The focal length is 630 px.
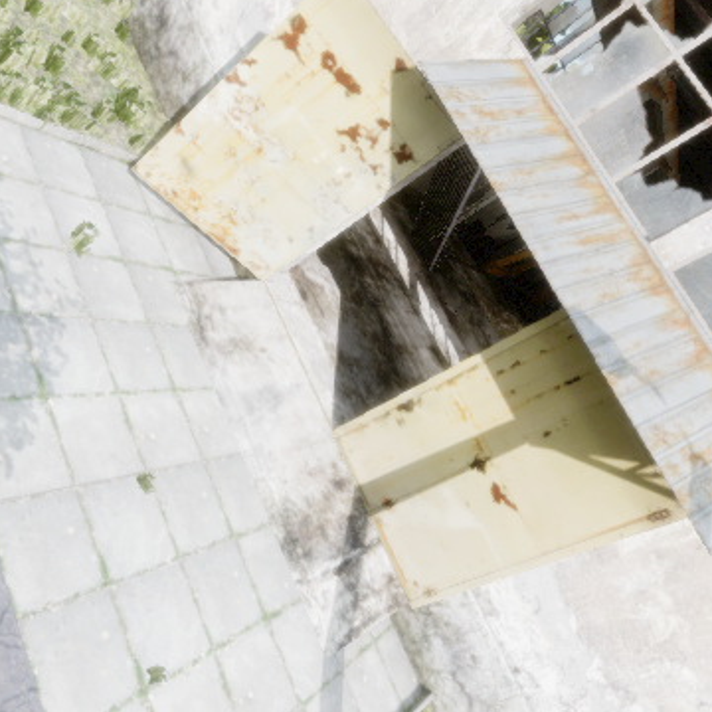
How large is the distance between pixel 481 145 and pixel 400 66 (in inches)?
68.5

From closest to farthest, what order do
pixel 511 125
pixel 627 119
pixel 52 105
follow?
1. pixel 511 125
2. pixel 52 105
3. pixel 627 119

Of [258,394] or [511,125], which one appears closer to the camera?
[511,125]

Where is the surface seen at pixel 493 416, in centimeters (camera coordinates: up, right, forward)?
(-83, 180, 897)

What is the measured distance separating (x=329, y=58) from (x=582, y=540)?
693 cm

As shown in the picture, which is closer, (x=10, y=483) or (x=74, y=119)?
(x=10, y=483)

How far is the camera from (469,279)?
83.6 feet

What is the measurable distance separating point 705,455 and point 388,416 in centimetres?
402

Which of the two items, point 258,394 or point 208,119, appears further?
point 258,394

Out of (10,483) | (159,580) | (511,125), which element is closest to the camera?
(10,483)

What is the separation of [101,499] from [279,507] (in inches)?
114

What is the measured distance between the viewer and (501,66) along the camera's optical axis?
334 inches

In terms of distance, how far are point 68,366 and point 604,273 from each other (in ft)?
19.9

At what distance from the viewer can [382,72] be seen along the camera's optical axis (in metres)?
8.37

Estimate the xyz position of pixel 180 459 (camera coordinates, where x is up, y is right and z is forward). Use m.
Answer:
(-1.26, -2.14, 7.40)

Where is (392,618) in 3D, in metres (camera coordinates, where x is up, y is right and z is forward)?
(-3.92, 0.49, 9.56)

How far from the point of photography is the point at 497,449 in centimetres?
894

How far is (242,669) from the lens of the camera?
6623 mm

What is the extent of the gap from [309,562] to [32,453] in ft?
13.5

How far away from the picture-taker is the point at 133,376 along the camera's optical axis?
7.40 m

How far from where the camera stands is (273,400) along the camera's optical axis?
9.43 meters

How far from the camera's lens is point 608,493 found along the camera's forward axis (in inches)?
330

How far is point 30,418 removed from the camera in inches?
231
